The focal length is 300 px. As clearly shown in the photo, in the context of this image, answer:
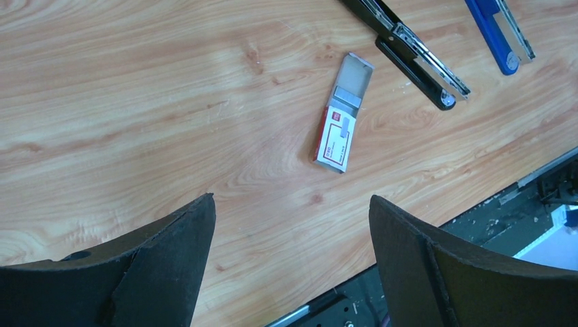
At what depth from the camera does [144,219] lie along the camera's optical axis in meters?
0.28

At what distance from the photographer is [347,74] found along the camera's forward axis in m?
0.35

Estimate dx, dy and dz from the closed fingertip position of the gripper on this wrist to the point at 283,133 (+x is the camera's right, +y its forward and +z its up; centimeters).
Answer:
(-1.1, 17.8, 5.3)

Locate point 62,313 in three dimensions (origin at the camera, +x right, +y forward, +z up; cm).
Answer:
(-4.3, 5.4, -2.7)

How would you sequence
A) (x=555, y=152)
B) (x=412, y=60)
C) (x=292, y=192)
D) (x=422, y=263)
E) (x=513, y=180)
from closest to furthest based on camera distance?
(x=422, y=263) → (x=292, y=192) → (x=412, y=60) → (x=513, y=180) → (x=555, y=152)

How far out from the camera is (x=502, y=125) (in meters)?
0.47

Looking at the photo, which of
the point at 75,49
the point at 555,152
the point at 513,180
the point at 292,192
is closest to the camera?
the point at 75,49

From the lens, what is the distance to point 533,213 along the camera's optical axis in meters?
0.51

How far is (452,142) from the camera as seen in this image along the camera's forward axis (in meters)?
0.43

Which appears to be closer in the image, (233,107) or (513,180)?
(233,107)

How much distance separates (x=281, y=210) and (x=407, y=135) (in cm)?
20.2

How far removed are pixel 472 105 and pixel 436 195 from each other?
14.8 centimetres

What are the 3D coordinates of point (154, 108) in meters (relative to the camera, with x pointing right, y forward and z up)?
(-0.132, 0.276, 0.054)

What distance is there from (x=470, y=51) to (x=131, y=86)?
0.45 metres

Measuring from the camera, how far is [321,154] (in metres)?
0.32

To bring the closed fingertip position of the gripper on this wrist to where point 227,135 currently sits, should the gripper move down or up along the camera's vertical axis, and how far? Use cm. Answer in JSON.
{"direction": "up", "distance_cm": 4.9}

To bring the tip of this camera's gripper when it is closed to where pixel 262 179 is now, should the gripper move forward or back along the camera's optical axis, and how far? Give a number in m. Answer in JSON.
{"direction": "forward", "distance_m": 0.172}

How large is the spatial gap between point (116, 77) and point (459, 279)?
11.69 inches

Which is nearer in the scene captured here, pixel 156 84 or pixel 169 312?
pixel 169 312

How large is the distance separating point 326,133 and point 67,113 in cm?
24.2

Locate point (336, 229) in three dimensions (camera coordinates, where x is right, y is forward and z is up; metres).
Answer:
(0.052, 0.362, -0.077)

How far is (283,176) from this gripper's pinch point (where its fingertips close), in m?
0.18

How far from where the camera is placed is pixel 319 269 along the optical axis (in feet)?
1.17

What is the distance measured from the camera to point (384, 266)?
0.411ft

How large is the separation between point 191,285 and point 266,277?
230mm

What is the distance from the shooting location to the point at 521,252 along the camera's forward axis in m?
0.50

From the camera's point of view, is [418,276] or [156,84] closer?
[418,276]
